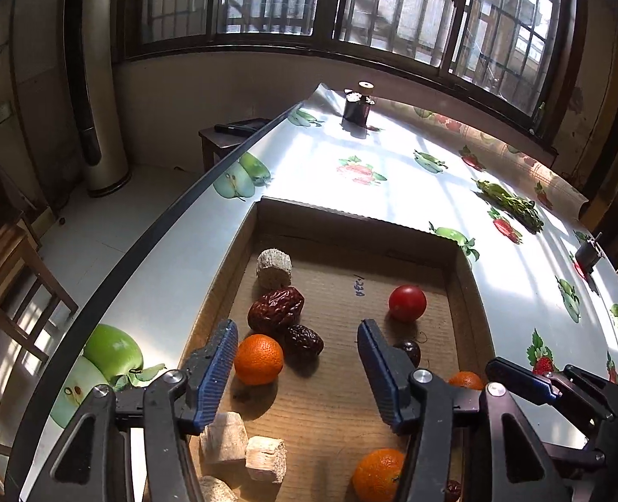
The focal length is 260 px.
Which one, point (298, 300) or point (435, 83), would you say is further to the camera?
point (435, 83)

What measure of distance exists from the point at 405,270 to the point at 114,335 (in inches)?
9.78

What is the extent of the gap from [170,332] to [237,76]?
4.380 ft

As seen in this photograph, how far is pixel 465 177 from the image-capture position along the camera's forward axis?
1.444 feet

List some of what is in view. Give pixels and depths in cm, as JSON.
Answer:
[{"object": "small date", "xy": [303, 342], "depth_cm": 16.1}]

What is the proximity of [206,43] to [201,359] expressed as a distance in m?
1.623

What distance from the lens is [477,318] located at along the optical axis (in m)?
0.179

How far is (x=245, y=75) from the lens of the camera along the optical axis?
3.510 feet

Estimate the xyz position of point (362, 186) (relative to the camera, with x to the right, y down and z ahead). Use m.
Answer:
(0.070, -0.084, 0.336)

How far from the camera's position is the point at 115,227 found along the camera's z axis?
3.897 feet

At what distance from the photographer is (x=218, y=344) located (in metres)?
0.097

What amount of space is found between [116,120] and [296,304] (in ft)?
5.906

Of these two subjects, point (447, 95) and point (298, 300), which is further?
point (447, 95)

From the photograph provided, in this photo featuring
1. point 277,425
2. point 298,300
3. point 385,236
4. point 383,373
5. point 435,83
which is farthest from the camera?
point 435,83

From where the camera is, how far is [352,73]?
98.4 centimetres

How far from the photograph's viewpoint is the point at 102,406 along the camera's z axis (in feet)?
0.167

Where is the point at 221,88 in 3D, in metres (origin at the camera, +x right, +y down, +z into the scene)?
(-0.447, -0.854, 1.135)

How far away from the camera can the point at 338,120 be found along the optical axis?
0.522m
